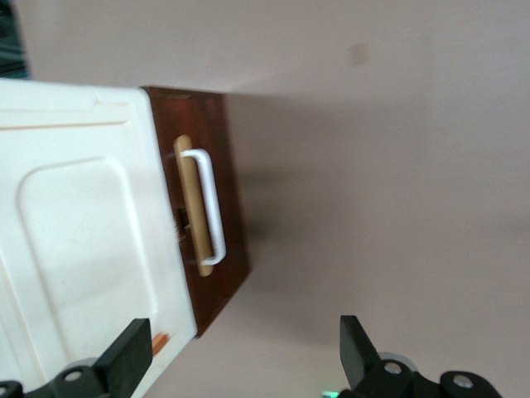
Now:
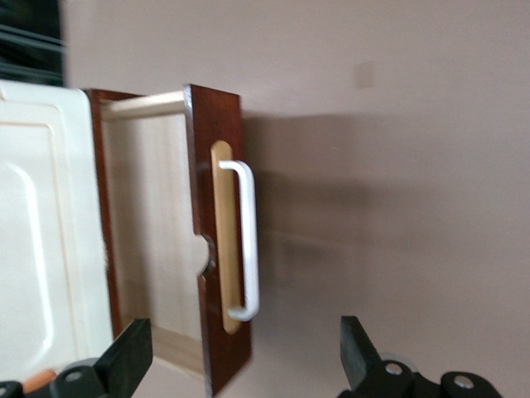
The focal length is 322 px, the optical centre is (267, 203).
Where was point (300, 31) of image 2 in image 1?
[298, 22]
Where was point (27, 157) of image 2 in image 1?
[120, 151]
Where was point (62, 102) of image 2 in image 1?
[133, 100]
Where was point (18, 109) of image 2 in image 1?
[109, 109]
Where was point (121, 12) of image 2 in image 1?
[103, 12]
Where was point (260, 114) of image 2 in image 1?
[269, 96]
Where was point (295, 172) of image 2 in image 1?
[307, 140]
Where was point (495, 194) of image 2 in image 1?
[466, 132]
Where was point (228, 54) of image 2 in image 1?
[230, 45]
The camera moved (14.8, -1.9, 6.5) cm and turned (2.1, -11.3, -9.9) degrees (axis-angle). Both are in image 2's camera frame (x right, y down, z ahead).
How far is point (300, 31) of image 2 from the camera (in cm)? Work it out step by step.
Match in image 1: (298, 22)
Lens distortion: small
With the camera's turn undone = (298, 22) rotated by (-2.1, 11.3, 9.9) degrees = (394, 43)
Parallax in x = 394 - 300 = 94 px
Pixels from centre = 394 - 267 = 127 px
Depth = (focal length * move right - pixels from centre * move ahead) / parallax = (322 * 14.8 - 127 * 6.5) / 94 = (4765.6 - 825.5) / 94 = 3940.1 / 94 = 41.9 cm
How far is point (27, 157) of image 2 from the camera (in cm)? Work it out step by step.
Match in image 1: (120, 151)
Lens distortion: small
With the camera's turn undone = (120, 151) rotated by (-2.1, 11.3, 9.9) degrees = (201, 148)
Parallax in x = 201 - 27 = 174 px
Pixels from centre = 201 - 267 = -66 px
Depth = (focal length * move right - pixels from centre * move ahead) / parallax = (322 * 14.8 - (-66) * 6.5) / 174 = (4765.6 - (-429)) / 174 = 5194.6 / 174 = 29.9 cm
